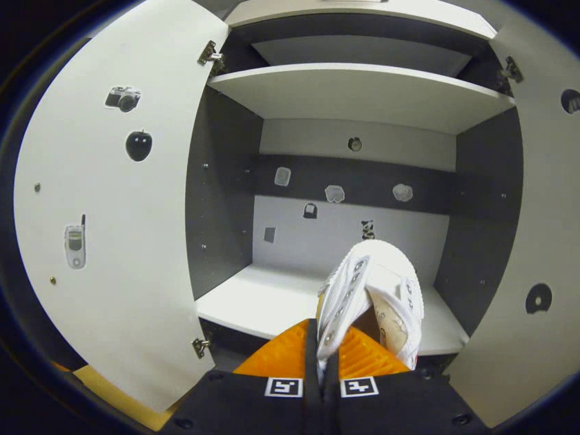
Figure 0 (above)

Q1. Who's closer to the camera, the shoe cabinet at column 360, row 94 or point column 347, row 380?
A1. point column 347, row 380

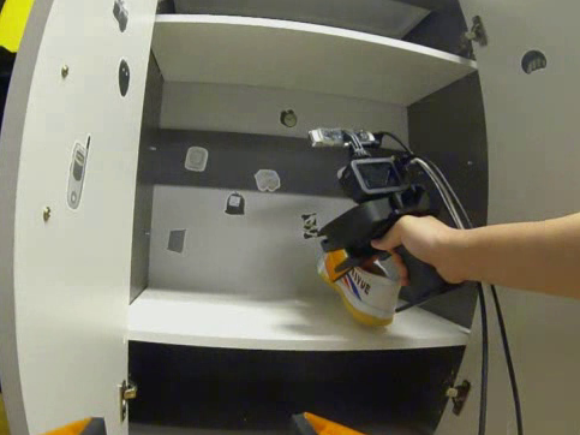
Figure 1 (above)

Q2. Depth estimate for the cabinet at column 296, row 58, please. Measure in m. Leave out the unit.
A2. 0.575

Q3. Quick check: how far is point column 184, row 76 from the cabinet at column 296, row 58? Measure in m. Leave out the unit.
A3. 0.214

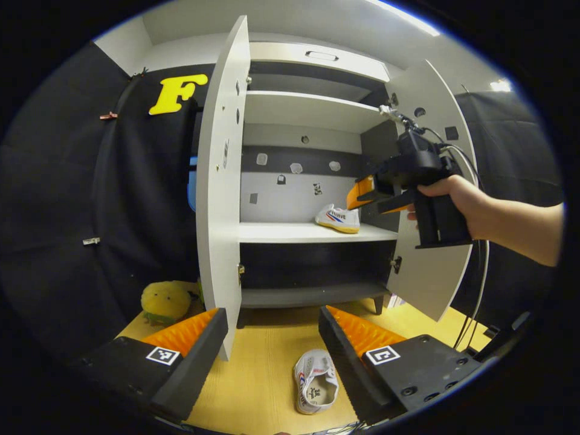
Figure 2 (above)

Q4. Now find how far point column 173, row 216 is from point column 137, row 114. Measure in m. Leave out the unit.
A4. 0.662

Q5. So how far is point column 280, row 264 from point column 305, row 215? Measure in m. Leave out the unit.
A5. 0.237

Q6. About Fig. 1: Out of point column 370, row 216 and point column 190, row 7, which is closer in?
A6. point column 370, row 216

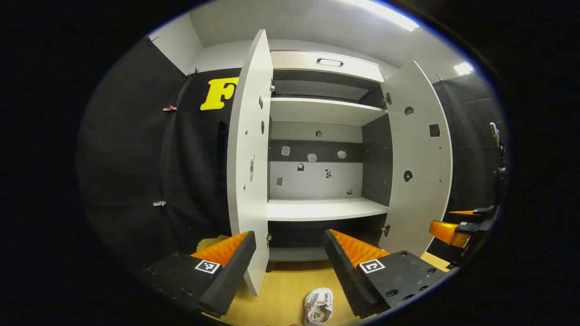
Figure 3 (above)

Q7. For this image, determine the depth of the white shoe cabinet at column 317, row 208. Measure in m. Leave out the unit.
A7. 0.521

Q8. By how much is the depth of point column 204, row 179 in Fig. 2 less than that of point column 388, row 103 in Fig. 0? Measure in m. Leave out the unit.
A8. 0.130

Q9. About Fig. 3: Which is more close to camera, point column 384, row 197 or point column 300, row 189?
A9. point column 384, row 197

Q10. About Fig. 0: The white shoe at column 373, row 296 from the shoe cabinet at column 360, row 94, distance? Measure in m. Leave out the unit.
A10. 0.352

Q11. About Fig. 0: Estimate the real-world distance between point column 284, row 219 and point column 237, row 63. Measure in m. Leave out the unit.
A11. 0.440

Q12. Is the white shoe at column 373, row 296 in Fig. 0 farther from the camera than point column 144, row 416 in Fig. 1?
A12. Nope.

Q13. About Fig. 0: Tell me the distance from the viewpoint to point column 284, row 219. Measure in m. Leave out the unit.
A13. 0.573

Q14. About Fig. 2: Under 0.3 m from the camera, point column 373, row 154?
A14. Nope.

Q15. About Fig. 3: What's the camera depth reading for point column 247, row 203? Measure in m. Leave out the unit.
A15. 0.241

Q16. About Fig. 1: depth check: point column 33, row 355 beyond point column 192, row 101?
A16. Nope.

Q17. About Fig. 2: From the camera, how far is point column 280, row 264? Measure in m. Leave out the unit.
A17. 0.729

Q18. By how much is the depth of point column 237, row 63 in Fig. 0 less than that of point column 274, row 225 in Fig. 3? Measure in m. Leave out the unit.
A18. 0.346

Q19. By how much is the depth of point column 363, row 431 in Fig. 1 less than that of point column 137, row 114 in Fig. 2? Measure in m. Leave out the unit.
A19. 0.125

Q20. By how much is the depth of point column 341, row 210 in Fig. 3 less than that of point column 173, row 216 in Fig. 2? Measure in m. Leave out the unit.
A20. 0.244

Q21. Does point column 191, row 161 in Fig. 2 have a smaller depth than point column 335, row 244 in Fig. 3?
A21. Nope.

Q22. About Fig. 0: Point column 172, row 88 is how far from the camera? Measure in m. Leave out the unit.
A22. 0.214

